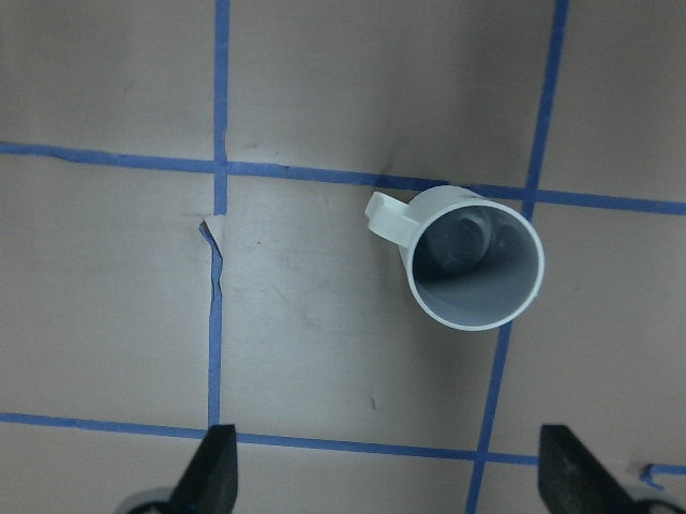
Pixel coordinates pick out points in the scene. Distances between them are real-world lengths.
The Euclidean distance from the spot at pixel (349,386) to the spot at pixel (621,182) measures 274 mm.
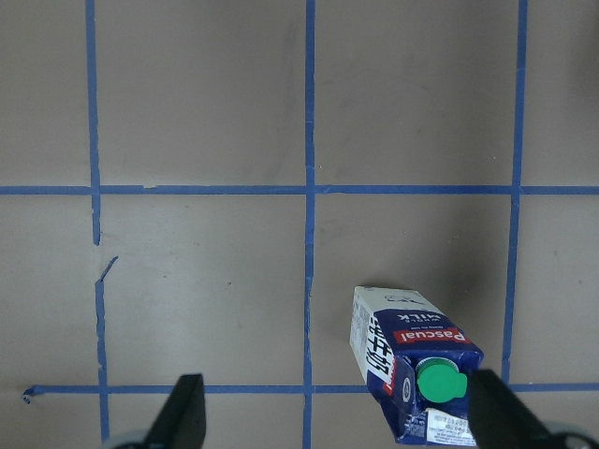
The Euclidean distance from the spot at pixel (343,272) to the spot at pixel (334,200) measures 85 mm.
